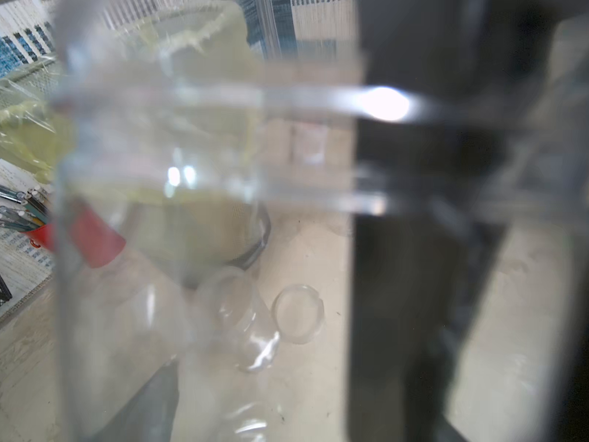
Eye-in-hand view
**Question:** Depth comparison between the spot at pixel 38,231 and the spot at pixel 27,376: which is farther? Answer in JSON.
**Answer:** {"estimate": "spot at pixel 38,231"}

**Question:** What's the as-the-crow-flies distance from the spot at pixel 38,231 to the spot at pixel 304,385? (in inches) Answer in JSON.
**Answer:** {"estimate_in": 20}

**Question:** the depth at the spot at pixel 8,291? (in inches) Answer in JSON.
**Answer:** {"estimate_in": 16}

**Question:** Hey, which is nearer the camera, the spot at pixel 202,410 or the spot at pixel 26,321? Answer in JSON.
**Answer:** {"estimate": "spot at pixel 202,410"}

**Question:** From where this photo was taken, how far away is the spot at pixel 304,385? (in inches) Answer in JSON.
**Answer:** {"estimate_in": 11}

**Question:** Looking at this photo, what's the depth of the spot at pixel 487,368? (in inches) Answer in JSON.
**Answer:** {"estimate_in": 11}

**Question:** Measure the spot at pixel 27,376 to the spot at pixel 26,321, straight line. (in inches) Answer in JSON.
**Answer:** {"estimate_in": 4}

